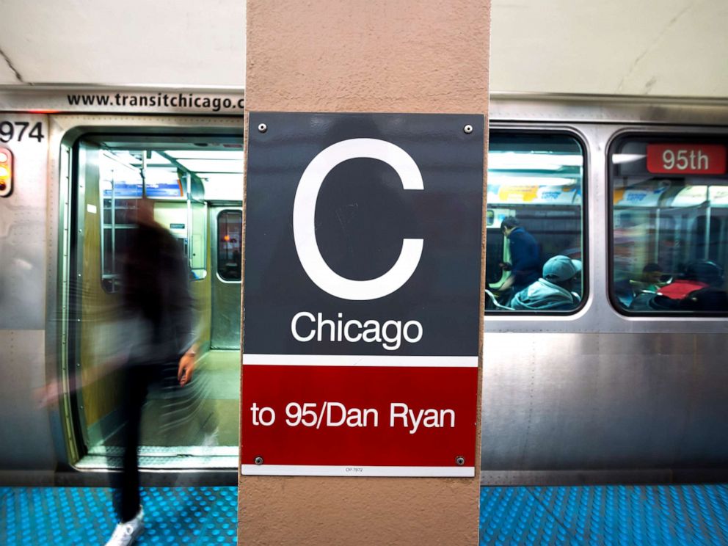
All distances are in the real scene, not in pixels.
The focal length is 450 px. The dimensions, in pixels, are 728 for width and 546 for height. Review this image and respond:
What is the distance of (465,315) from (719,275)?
8.09ft

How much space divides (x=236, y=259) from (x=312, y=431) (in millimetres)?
4481

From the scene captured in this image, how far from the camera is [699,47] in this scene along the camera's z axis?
2434mm

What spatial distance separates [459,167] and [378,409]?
611mm

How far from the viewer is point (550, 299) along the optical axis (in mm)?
2594

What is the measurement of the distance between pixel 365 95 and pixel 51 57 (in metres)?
2.20

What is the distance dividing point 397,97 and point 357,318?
1.77 feet

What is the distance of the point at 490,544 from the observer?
215 cm

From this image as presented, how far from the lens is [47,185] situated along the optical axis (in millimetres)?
2453

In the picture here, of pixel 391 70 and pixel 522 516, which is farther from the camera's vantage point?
pixel 522 516

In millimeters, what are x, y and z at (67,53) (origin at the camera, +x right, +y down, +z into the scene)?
(-1556, -1151, 2357)

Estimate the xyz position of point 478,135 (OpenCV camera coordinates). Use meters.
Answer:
(0.28, -0.33, 1.08)

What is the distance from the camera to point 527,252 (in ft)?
8.50

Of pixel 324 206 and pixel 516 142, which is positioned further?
pixel 516 142

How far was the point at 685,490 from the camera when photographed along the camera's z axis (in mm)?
2559

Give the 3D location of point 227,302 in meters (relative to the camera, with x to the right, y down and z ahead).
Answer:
(-1.62, 0.35, 5.33)

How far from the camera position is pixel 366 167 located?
3.53ft

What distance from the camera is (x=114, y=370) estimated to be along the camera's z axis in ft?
7.23

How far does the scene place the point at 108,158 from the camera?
3.08m

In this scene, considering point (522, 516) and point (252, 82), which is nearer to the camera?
point (252, 82)

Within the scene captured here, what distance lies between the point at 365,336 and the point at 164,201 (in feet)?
14.6
